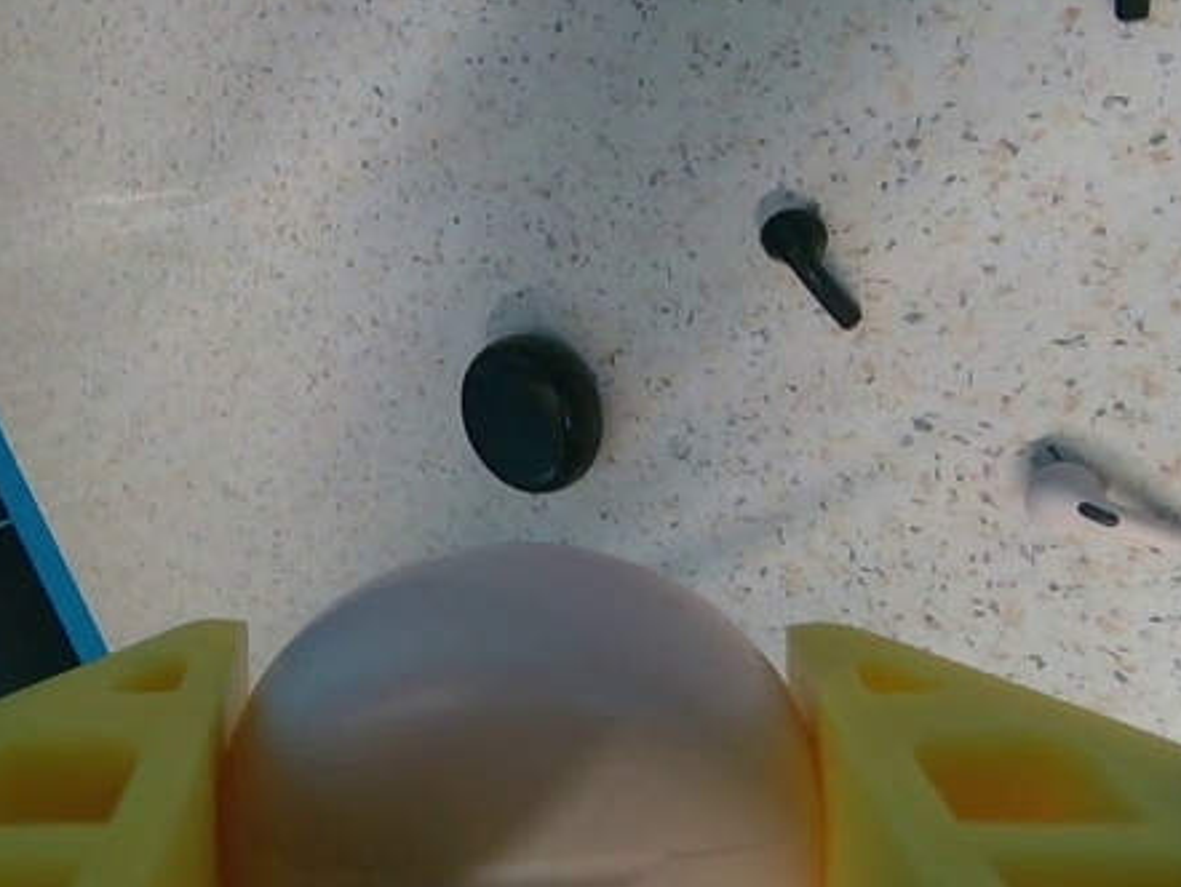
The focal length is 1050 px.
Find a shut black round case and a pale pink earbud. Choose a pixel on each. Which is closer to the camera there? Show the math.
Shut black round case: at (530, 410), depth ~ 31.0 cm
Pale pink earbud: at (1110, 500), depth ~ 21.6 cm
Depths: 21.6 < 31.0
Closer: pale pink earbud
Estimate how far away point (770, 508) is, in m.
0.285
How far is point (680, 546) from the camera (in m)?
0.309
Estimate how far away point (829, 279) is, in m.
0.248
